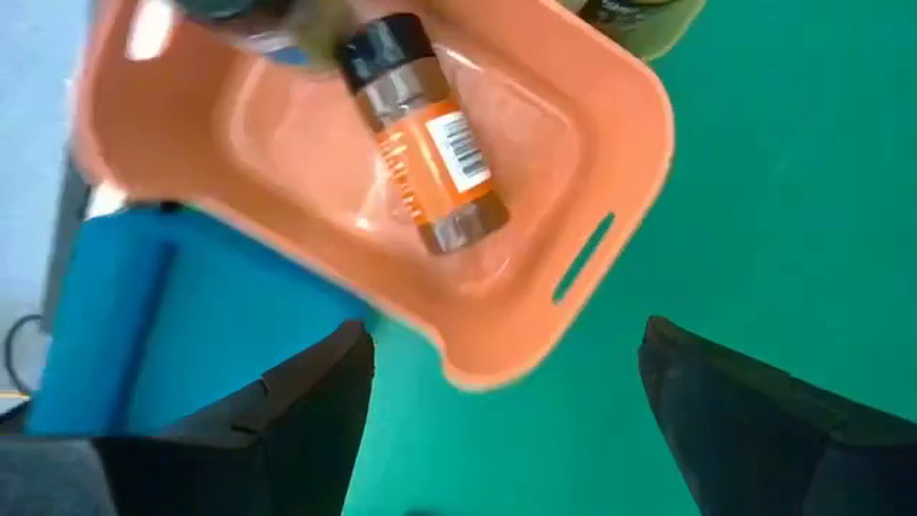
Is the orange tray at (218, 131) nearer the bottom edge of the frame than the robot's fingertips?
no
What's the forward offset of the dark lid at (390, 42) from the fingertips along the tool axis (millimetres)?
around 117 millimetres
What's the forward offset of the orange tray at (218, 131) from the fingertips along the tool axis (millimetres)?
around 141 millimetres
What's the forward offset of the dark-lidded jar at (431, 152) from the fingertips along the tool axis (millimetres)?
around 111 millimetres
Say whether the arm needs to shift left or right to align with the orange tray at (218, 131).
left
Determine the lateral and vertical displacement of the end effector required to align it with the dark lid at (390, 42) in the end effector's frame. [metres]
left 0.041 metres, up 0.076 metres
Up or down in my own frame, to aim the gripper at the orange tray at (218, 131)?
up
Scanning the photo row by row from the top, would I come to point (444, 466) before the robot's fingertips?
no
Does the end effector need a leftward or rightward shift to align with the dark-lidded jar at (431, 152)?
left
